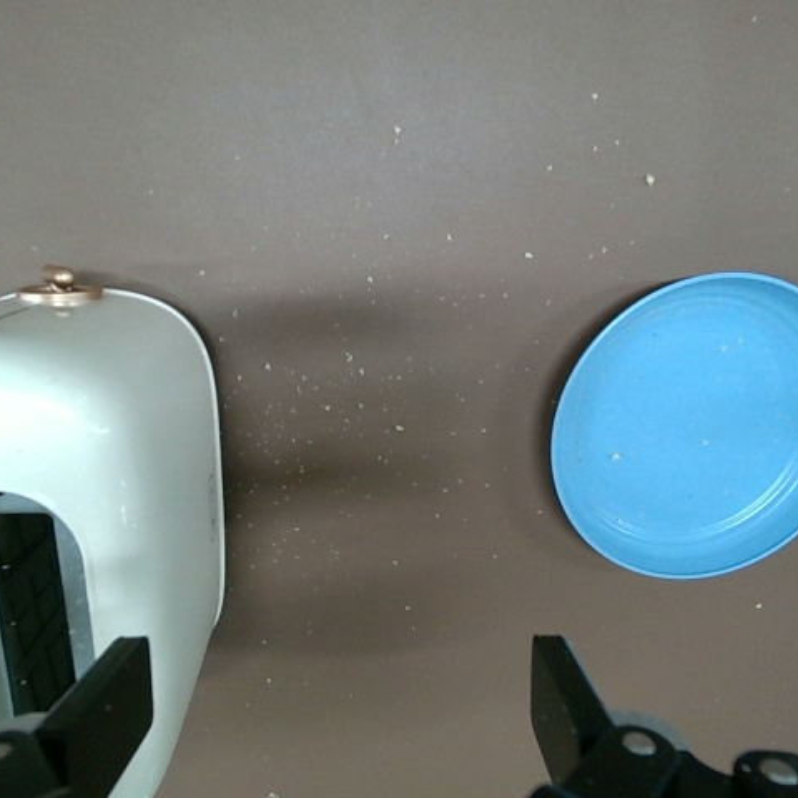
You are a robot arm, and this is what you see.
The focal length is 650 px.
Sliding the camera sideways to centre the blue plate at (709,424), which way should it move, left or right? right
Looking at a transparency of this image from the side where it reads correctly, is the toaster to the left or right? left
